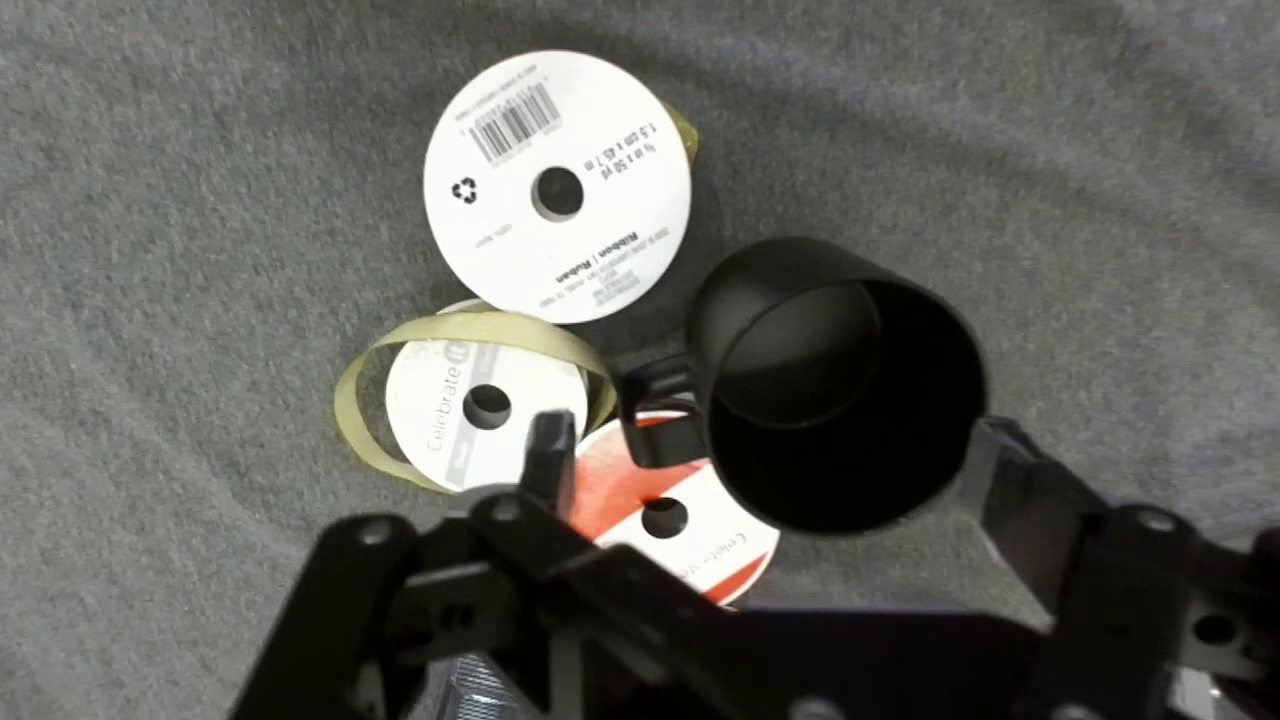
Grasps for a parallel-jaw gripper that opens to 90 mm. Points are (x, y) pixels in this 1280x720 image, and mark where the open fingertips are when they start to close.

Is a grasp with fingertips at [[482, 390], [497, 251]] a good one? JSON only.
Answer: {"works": true}

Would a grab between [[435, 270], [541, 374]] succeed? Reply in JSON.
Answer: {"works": false, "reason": "slips"}

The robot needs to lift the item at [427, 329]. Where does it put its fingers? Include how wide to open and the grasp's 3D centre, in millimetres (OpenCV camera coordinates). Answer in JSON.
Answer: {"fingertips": [[488, 360], [492, 285]], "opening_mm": 31, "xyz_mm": [-59, -16, 291]}

